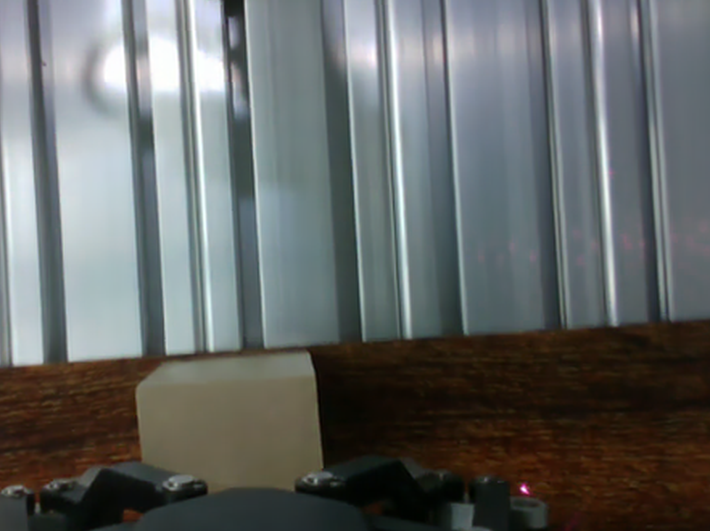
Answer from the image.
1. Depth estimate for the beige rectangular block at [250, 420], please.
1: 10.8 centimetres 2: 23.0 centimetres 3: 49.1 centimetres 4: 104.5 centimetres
2
